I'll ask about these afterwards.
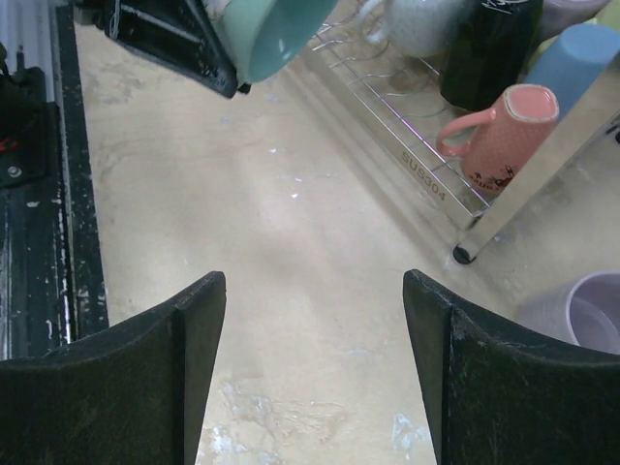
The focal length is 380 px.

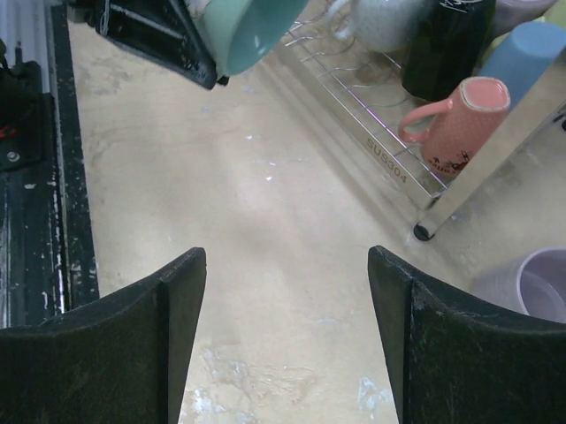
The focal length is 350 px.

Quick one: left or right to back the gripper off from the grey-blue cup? Left
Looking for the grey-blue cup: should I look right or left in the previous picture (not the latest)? Right
